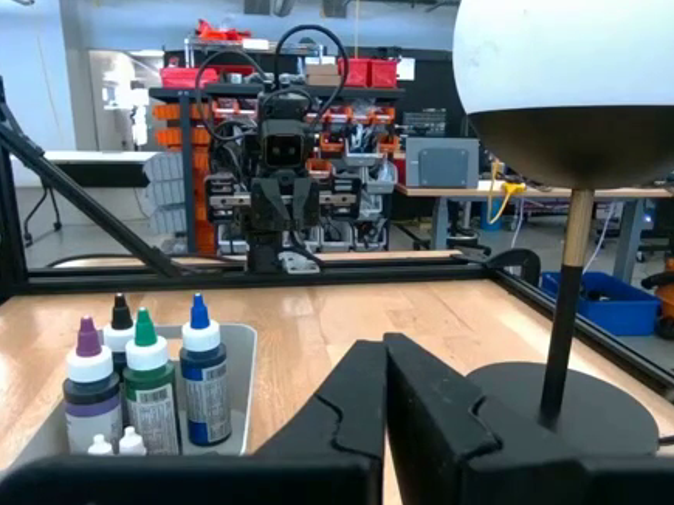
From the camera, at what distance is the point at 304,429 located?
0.064m

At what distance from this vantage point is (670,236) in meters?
3.539

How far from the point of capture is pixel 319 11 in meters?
4.872

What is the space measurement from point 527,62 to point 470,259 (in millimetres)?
578

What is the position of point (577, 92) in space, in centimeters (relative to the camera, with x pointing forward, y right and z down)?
(28.5, 13.6, -9.0)

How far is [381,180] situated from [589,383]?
1869 millimetres

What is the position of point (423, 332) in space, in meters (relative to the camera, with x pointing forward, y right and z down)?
(0.604, 0.105, 0.096)

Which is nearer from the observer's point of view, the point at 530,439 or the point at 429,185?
the point at 530,439

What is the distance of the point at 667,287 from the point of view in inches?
99.74

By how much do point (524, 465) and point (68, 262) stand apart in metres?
0.891

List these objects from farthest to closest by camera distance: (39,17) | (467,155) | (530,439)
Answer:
(39,17) > (467,155) > (530,439)

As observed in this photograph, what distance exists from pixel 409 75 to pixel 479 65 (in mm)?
3959

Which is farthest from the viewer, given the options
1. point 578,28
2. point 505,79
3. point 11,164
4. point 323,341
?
point 11,164

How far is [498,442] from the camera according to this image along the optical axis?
0.061 m

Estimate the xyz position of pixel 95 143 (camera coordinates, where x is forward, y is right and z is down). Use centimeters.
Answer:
(472.4, -227.3, -102.6)

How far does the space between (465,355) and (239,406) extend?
259 mm

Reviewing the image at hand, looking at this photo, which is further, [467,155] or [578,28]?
[467,155]

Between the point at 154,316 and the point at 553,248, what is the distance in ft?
11.337

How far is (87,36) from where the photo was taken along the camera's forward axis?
453.3 cm

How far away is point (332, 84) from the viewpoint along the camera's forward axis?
2.275m

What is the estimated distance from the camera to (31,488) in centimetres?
3.6

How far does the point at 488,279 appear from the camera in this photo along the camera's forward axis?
80.7cm

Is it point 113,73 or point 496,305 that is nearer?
point 496,305
